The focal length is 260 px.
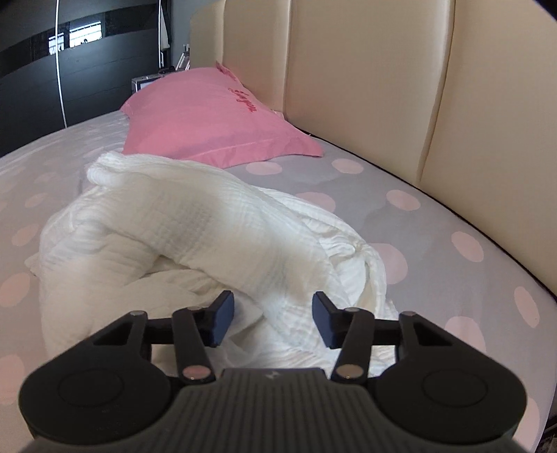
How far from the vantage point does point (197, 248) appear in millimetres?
176

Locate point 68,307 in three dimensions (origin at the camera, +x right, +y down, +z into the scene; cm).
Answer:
(-14.7, 5.1, 13.9)

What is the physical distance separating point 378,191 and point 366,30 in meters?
0.368

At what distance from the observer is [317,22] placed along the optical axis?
50.0 centimetres

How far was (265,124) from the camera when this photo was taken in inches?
20.67

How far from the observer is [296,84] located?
2.181ft

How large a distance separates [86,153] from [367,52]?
2.675 ft

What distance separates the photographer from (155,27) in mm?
1521

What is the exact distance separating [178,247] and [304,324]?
0.101 m

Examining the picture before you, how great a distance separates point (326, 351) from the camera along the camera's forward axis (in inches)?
6.47

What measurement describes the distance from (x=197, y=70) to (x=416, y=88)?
0.769 metres

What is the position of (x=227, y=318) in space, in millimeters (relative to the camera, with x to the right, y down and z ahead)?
(-21, 38, 114)

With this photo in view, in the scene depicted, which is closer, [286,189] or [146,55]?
[286,189]

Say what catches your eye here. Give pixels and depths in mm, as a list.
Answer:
- cream padded headboard [383, 87]: 457 mm
- pink pillow [213, 119]: 502 mm

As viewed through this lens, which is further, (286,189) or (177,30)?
(177,30)

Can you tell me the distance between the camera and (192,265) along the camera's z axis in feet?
0.562

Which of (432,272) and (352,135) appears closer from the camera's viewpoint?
(432,272)

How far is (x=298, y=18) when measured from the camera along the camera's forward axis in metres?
0.541
